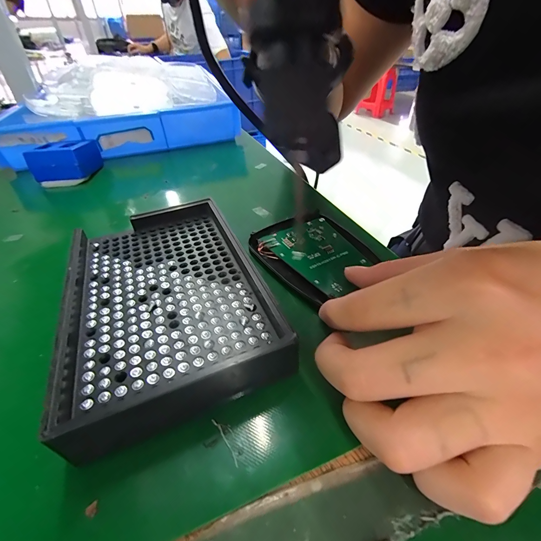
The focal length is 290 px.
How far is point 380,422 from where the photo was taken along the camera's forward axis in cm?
9.0

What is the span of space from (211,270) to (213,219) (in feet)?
0.185

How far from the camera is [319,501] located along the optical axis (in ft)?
0.311

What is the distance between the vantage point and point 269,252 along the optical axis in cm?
18.9

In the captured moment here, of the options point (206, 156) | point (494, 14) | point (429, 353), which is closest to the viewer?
point (429, 353)

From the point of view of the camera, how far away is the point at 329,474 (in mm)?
101

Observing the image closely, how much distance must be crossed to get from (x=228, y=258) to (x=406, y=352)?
0.109 m

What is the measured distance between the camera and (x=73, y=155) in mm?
285

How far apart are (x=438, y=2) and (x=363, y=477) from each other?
24.1 cm

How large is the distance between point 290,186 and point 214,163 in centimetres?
10.7

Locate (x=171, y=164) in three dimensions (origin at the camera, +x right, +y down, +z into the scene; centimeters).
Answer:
(-12.8, -13.7, 38.2)

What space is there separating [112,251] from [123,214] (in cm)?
25.6

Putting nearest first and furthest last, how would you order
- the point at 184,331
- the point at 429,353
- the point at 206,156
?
the point at 429,353 → the point at 184,331 → the point at 206,156

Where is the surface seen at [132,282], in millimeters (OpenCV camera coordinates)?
(-75, 6, 160)

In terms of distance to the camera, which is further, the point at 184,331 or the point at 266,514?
the point at 184,331

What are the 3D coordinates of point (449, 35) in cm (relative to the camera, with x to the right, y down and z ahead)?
(10.1, -13.3, 16.7)

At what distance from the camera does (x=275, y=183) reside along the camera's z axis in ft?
1.365

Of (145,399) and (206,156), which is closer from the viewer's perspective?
(145,399)

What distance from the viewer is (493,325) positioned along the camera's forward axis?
8.4cm

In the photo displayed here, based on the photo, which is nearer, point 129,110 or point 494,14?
point 494,14

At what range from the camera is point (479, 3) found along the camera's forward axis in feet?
0.497

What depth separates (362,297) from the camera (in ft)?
0.370

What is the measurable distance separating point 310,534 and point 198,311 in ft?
0.304
